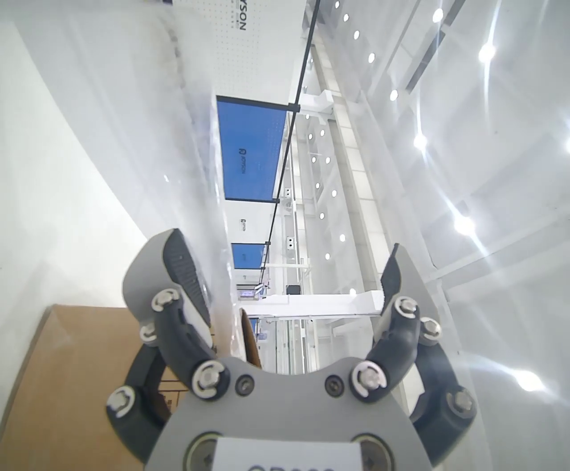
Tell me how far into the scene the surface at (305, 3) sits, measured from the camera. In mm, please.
1434 mm
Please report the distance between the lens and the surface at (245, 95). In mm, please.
1990 mm
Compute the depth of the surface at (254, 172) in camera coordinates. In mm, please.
2709 mm
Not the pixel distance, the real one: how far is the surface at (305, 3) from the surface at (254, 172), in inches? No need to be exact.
65 in
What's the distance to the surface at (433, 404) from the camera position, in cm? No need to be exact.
6 cm
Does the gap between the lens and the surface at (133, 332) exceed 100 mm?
yes
